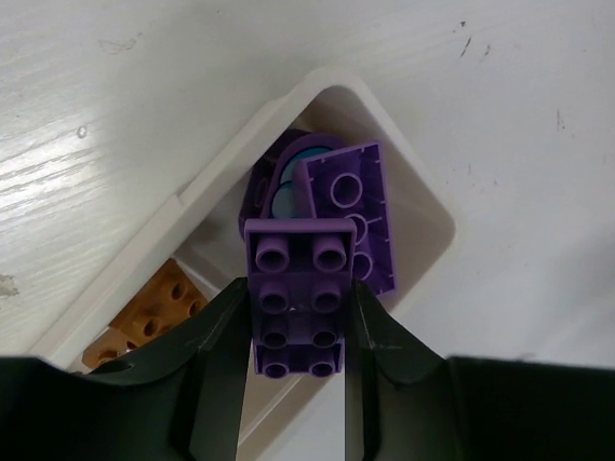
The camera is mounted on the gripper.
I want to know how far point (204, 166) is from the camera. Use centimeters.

It's roughly 19.3 cm from the lens.

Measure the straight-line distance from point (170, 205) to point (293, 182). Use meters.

About 0.064 m apart.

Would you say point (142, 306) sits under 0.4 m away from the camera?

yep

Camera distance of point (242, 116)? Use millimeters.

The camera is 193 mm from point (242, 116).

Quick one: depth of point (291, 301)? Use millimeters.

Estimated at 130 mm.

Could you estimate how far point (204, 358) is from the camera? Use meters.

Close to 0.084 m.

